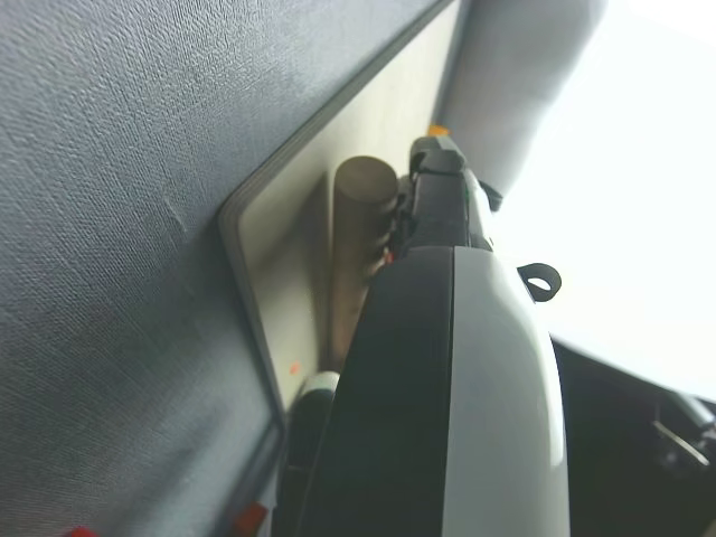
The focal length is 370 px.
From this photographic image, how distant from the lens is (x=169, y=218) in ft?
0.300

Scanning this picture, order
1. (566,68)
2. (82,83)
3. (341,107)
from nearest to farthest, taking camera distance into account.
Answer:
(82,83) → (341,107) → (566,68)

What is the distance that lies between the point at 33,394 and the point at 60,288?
0.96 inches

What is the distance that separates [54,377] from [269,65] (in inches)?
3.65

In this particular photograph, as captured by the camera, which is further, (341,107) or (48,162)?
(341,107)

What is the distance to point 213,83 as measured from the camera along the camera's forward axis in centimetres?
8.6

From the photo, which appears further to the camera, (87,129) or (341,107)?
(341,107)

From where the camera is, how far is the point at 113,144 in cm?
7.0

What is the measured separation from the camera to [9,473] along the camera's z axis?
77mm

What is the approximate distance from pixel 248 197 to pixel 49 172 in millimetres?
52

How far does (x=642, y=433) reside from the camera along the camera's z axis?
42.6 centimetres

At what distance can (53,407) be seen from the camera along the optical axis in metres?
0.081

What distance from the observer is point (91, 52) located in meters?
0.059

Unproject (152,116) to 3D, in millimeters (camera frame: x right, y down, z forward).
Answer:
(-47, -35, 75)

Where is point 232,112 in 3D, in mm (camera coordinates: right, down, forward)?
(-39, -45, 96)

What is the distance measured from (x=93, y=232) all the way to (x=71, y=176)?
1.3 cm

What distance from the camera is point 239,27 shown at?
0.283 feet

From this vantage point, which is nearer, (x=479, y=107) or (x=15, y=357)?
(x=15, y=357)

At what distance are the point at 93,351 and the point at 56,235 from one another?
0.107 ft

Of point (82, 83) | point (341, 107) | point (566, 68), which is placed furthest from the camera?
point (566, 68)

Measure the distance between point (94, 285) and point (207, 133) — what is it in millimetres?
44

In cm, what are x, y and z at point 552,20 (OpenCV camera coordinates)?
(12.6, -19.8, 27.1)

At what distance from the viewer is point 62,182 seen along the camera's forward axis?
0.210 feet
